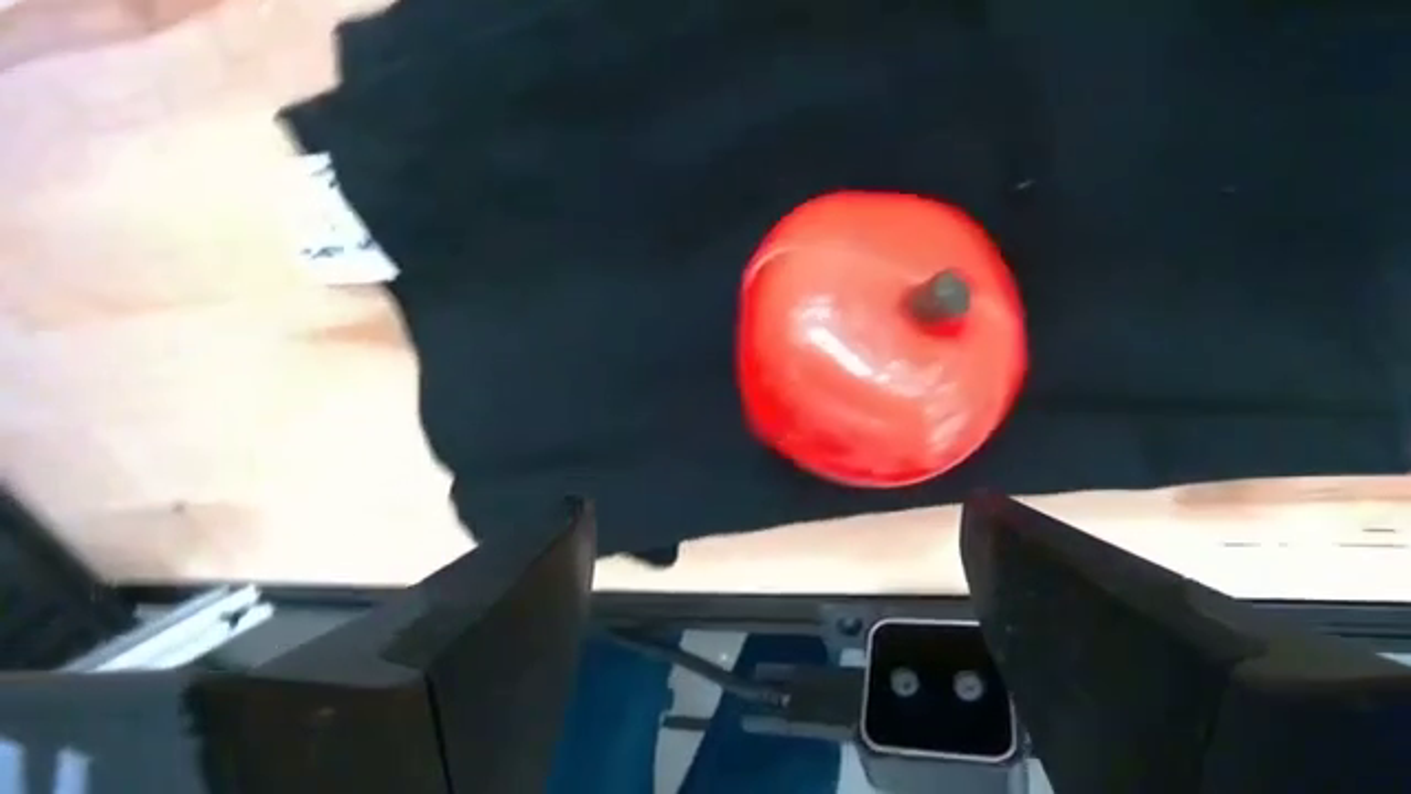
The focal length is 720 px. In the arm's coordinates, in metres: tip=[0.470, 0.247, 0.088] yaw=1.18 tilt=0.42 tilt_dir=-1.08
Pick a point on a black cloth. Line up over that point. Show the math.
Black cloth: pixel (660, 221)
Where the gripper would land: (822, 401)
Offset right in the image ≈ -0.046 m
Offset up in the image ≈ 0.011 m
Image right, in the arm's axes = (cos(yaw), sin(yaw)) = (cos(1.18), sin(1.18)) = (0.381, 0.925)
Image up, in the arm's axes = (-sin(yaw), cos(yaw)) = (-0.925, 0.381)
Move = offset right * image right + offset up * image up = -0.046 * (0.381, 0.925) + 0.011 * (-0.925, 0.381) = (-0.028, -0.038) m
New position = tip + move = (0.470, 0.247) + (-0.028, -0.038) = (0.442, 0.209) m
Length of the move = sqrt((-0.028)^2 + (-0.038)^2) = 0.047 m
Lined up before the move (within 0.02 m)? 0.047 >= 0.02, so no
